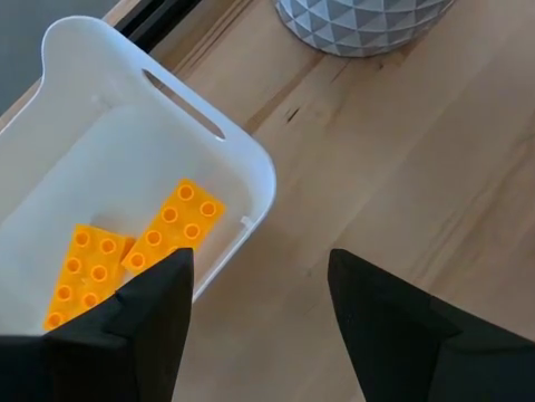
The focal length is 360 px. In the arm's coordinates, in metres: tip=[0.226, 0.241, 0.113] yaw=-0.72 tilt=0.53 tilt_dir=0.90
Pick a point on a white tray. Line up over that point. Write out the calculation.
White tray: pixel (99, 146)
Spot straight below the gripper: (256, 269)
Offset right in the image ≈ -0.105 m
Offset up in the image ≈ 0.081 m
Image right, in the arm's axes = (cos(yaw), sin(yaw)) = (cos(-0.72), sin(-0.72)) = (0.752, -0.659)
Image up, in the arm's axes = (-sin(yaw), cos(yaw)) = (0.659, 0.752)
Move = offset right × image right + offset up × image up = -0.105 × (0.752, -0.659) + 0.081 × (0.659, 0.752) = (-0.026, 0.130) m
Goal = tip + move = (0.226, 0.241) + (-0.026, 0.130) = (0.200, 0.371) m
Distance to move = √((-0.026)² + 0.130²) = 0.133 m
Lined up to begin with (within 0.02 m)? 0.133 ≥ 0.02, so no
